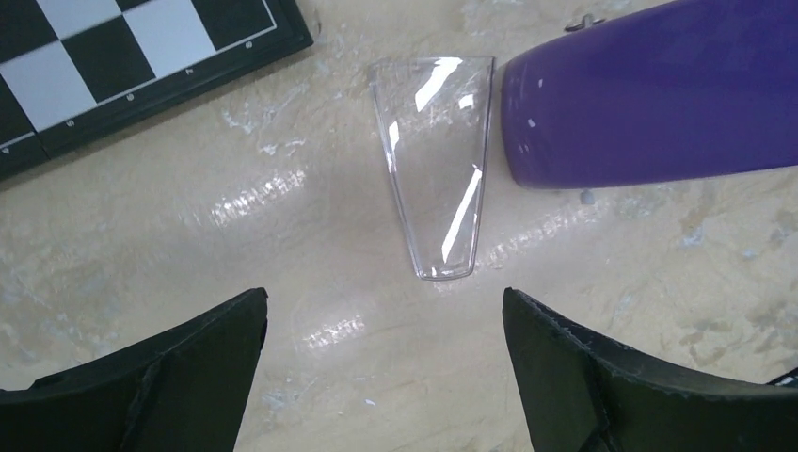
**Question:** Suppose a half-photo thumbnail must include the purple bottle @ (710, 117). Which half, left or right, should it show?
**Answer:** right

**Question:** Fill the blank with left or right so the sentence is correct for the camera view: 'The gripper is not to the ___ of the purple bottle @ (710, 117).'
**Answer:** right

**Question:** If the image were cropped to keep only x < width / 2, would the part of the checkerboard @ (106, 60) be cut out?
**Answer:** no

